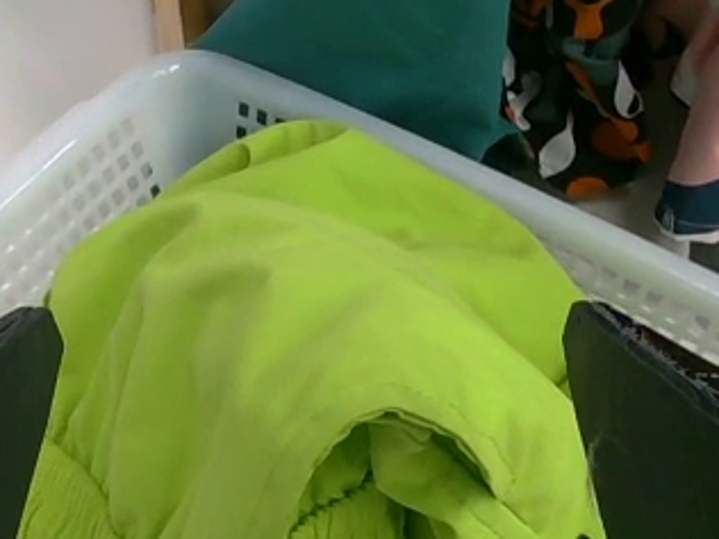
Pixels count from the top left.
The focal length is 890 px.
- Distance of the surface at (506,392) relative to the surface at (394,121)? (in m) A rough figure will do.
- Straight line: 0.22 m.
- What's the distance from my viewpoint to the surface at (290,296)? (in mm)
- About 214 mm.
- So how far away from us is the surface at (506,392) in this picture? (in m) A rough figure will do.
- Approximately 0.22 m.
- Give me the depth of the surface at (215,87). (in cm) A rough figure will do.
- About 42 cm.
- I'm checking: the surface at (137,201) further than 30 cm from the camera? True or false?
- True.
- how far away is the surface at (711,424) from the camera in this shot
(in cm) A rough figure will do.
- The camera is 10 cm from the surface at (711,424).
